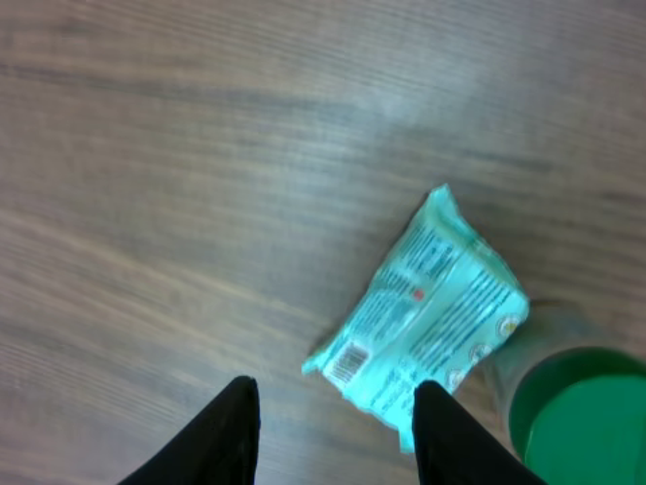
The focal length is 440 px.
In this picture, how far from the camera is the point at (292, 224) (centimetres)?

25.0 centimetres

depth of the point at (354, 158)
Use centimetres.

23.7 centimetres

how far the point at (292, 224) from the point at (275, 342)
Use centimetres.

7.3 centimetres

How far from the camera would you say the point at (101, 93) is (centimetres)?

25.4 centimetres

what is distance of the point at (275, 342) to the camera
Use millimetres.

265 millimetres

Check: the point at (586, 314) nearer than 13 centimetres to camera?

no

